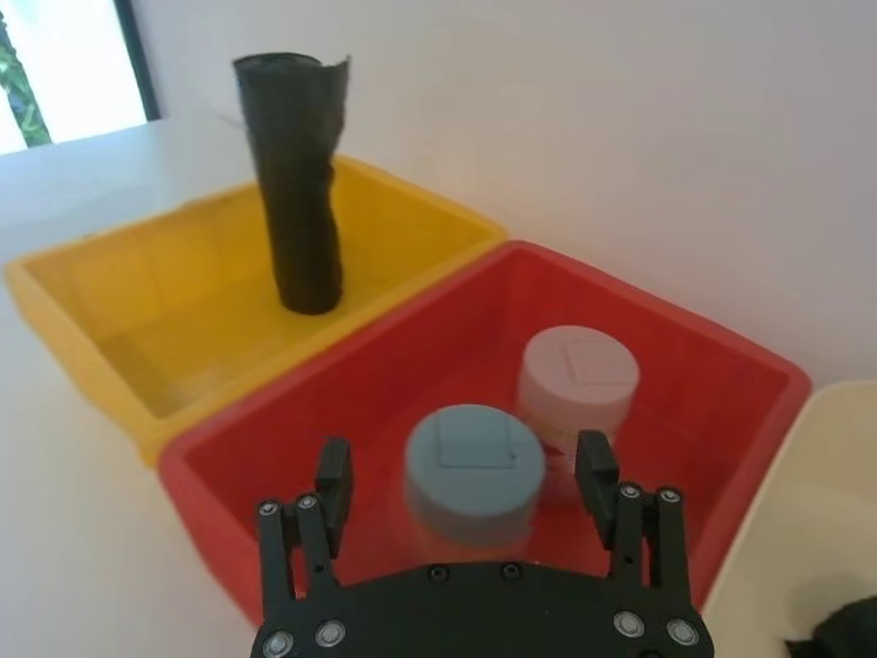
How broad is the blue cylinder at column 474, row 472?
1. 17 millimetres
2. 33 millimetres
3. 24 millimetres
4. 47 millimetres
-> 4
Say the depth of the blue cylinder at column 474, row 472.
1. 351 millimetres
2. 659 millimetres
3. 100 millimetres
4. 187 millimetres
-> 4
